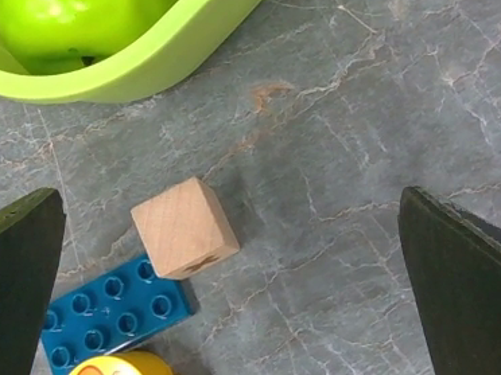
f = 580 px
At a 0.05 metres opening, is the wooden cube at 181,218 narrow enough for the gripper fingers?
yes
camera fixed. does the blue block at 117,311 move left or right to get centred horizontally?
right
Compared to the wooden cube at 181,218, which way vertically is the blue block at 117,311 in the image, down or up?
down
